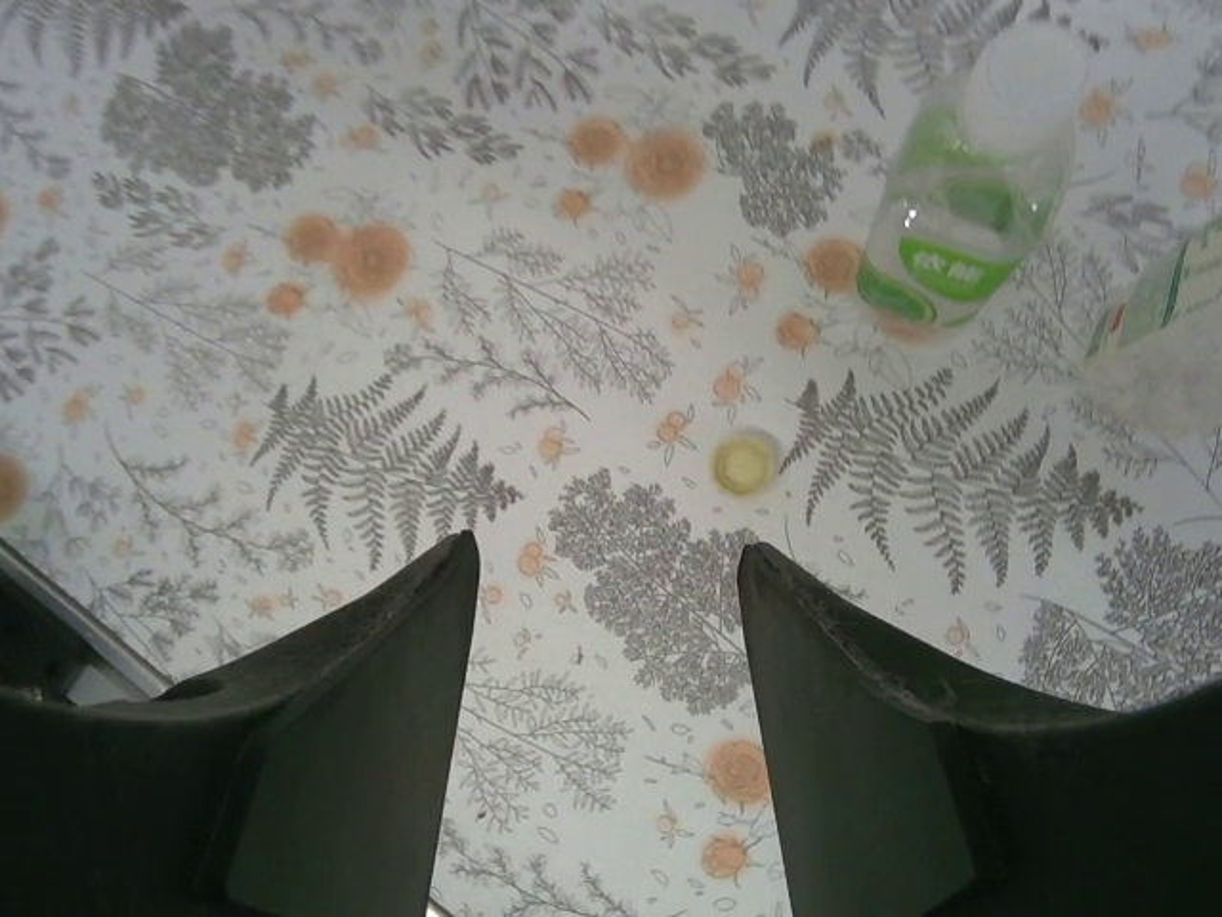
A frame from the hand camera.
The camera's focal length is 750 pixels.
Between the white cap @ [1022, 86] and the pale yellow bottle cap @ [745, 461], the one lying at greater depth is the pale yellow bottle cap.
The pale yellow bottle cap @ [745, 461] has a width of 2.9 centimetres.
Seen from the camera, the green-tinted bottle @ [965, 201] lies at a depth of 25.6 centimetres.
